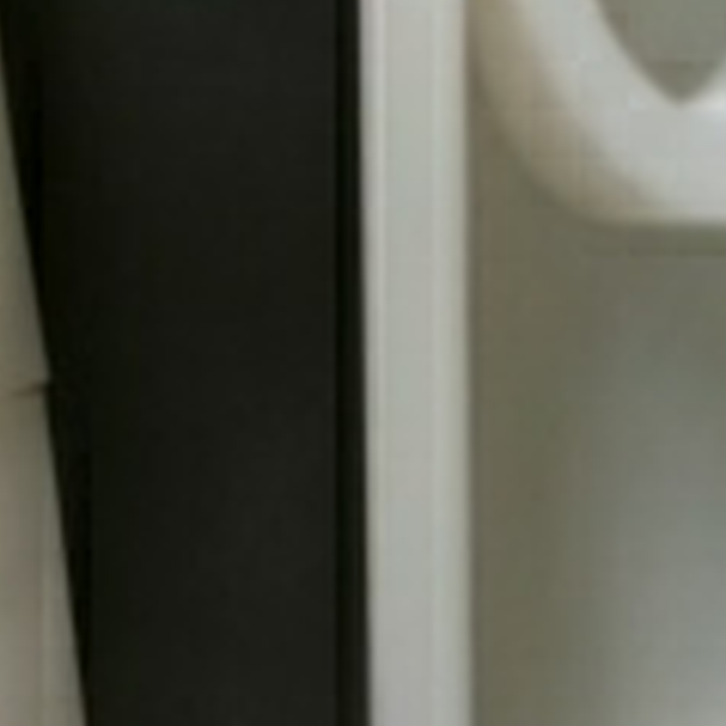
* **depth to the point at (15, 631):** 115 mm.
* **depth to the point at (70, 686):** 127 mm.
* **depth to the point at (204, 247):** 125 mm.
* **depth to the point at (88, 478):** 128 mm.
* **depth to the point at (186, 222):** 125 mm.
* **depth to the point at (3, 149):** 125 mm.
